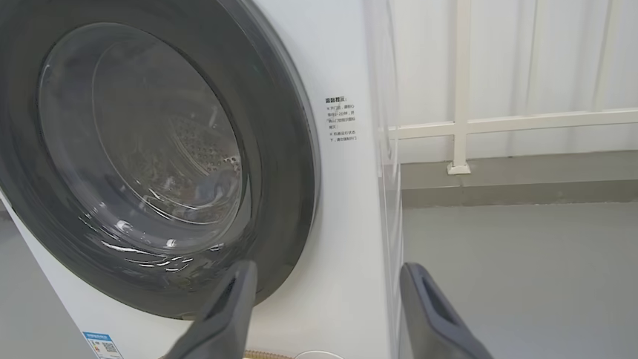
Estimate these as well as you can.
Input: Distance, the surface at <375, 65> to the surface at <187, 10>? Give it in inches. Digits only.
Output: 7.3
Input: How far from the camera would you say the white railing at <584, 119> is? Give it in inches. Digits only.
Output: 42.6
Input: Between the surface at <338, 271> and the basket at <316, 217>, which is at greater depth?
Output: Not in this picture
